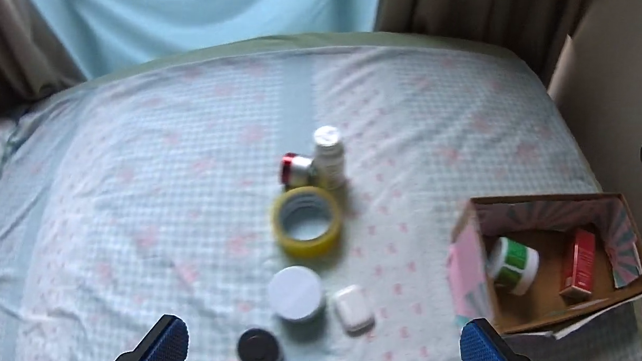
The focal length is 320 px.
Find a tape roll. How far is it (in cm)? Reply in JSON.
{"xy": [306, 215], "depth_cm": 49.6}
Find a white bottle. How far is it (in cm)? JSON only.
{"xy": [329, 160], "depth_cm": 44.9}
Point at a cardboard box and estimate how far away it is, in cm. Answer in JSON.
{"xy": [537, 222], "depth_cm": 42.5}
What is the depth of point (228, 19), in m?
0.860
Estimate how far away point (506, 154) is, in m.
0.532
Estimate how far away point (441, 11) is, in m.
0.691
